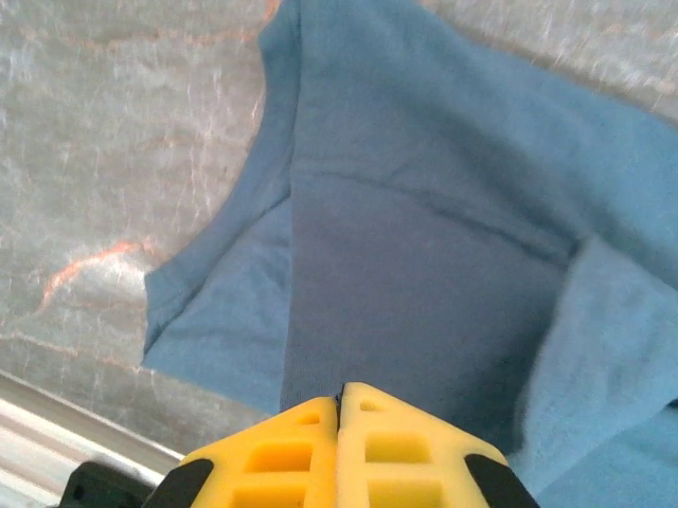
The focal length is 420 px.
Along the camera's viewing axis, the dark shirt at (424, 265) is 23.1 cm out.
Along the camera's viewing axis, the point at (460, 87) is 21.7 cm out.
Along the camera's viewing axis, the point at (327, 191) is 23.2 cm out.
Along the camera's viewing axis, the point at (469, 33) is 21.3 cm out.
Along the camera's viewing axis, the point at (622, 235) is 21.9 cm out.
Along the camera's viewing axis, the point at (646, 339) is 19.0 cm out.
